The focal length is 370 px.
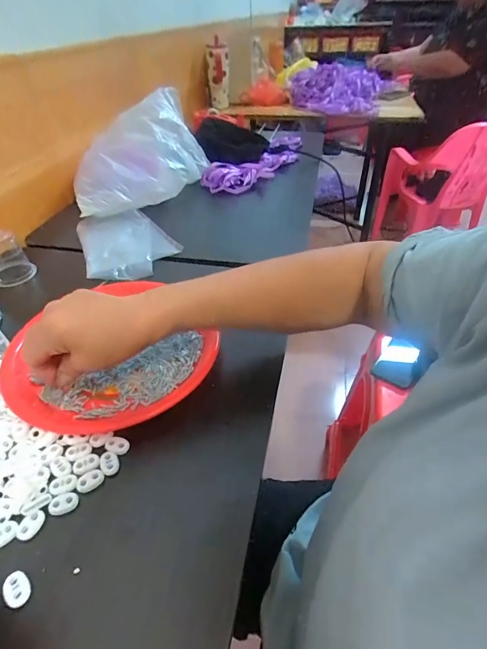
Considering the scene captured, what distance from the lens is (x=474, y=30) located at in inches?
73.73

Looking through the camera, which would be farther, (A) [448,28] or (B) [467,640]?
(A) [448,28]

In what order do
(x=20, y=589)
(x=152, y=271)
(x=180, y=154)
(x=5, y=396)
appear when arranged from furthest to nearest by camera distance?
(x=180, y=154)
(x=152, y=271)
(x=5, y=396)
(x=20, y=589)

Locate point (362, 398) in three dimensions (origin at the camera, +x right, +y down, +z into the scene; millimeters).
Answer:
(257, 160, 808)

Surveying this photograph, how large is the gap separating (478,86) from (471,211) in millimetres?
798

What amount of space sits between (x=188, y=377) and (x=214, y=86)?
1437 mm

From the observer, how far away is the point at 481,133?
1560 millimetres

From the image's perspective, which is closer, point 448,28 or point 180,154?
point 180,154

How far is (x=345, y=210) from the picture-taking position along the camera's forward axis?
219.4 centimetres

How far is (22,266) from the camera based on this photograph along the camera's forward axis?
577 mm

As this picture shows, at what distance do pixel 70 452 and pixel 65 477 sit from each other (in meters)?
0.024

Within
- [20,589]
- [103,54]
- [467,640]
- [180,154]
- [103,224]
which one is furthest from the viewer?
[103,54]

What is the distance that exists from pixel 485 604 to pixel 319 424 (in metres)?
1.307

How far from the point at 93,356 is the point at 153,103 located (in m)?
0.657

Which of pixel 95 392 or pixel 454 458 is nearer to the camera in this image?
pixel 454 458

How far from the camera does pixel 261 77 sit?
1.475m

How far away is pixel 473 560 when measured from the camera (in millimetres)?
182

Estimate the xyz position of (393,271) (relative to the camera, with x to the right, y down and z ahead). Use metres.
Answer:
(0.131, -0.046, 0.326)

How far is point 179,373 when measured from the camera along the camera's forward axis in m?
0.406

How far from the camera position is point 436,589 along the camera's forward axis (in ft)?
0.628

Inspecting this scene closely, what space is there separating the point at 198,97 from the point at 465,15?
4.700 feet

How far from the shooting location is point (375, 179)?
2.032 meters

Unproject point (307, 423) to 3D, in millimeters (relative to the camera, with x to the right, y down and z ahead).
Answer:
(248, 379, 1436)
